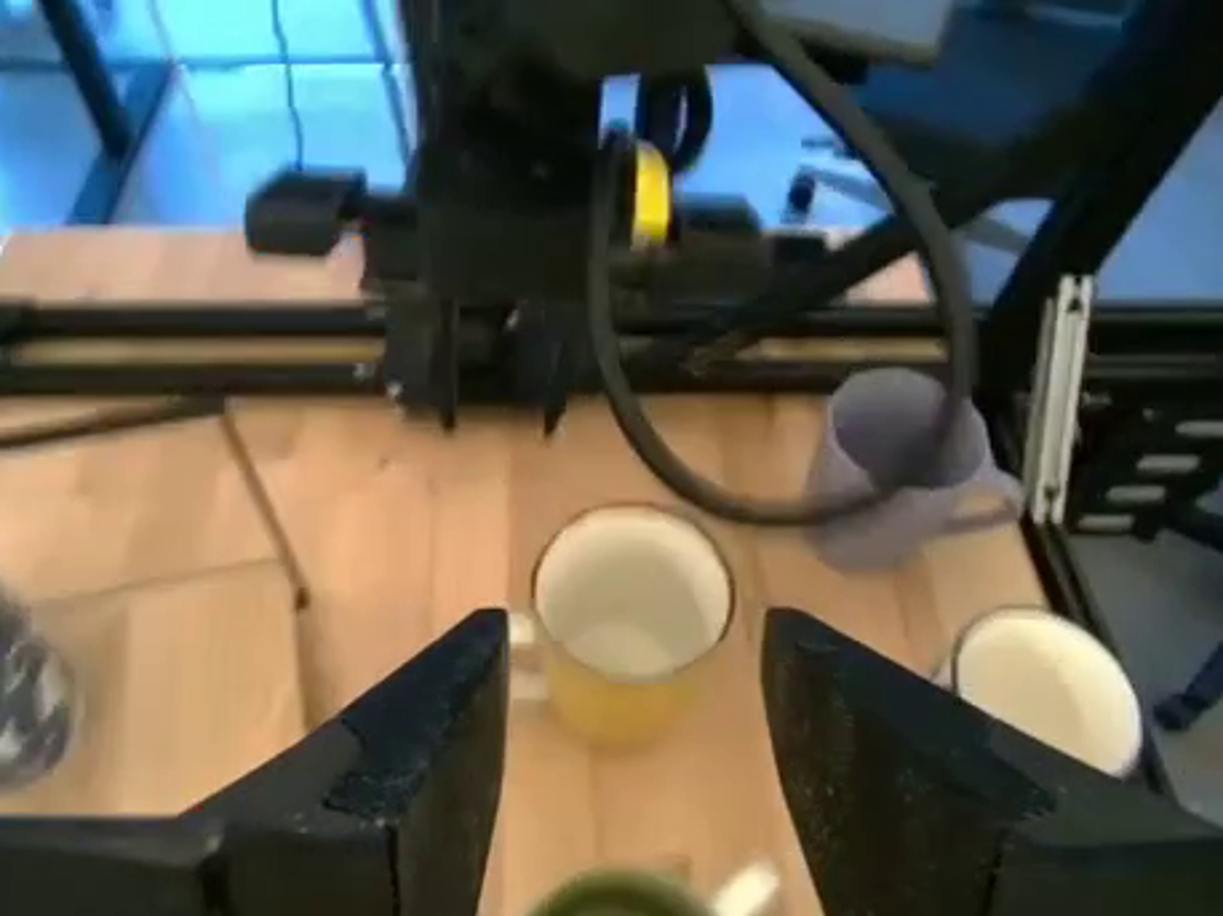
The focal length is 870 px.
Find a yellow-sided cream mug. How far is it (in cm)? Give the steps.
Position in the image: (623, 620)
Opposite edges: (564, 722), (674, 517)
Span in pixels = sqrt((674 - 564)^2 + (722 - 517)^2) = 233 px
Real span: about 11.8 cm
Distance = focal length * real span / span in pixels = 870 * 11.8 / 233 = 44.1 cm
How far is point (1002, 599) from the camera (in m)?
0.528
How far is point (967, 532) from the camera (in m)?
0.546
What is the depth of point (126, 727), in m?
0.424
